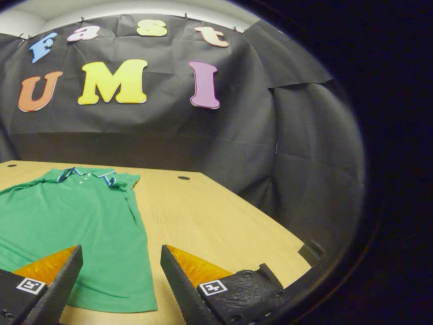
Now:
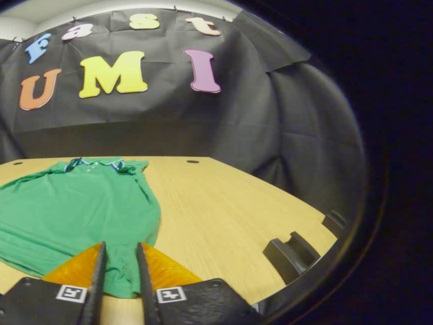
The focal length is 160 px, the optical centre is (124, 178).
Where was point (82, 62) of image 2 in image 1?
[84, 67]
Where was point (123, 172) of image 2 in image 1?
[114, 187]
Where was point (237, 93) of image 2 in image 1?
[236, 109]
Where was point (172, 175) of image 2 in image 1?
[161, 193]
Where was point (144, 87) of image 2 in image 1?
[143, 98]
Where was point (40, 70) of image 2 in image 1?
[41, 71]
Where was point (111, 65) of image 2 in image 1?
[112, 72]
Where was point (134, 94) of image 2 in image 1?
[133, 105]
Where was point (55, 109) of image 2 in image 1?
[53, 114]
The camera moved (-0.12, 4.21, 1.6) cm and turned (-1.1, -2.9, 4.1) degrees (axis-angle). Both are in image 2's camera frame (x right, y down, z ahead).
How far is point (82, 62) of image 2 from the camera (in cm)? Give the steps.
Match in image 1: (84, 67)
Lens distortion: too large to triangulate
Depth by eye ≈ 66.4 cm
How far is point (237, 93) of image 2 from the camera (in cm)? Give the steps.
Match in image 1: (236, 109)
Lens distortion: too large to triangulate
Depth by eye ≈ 53.9 cm
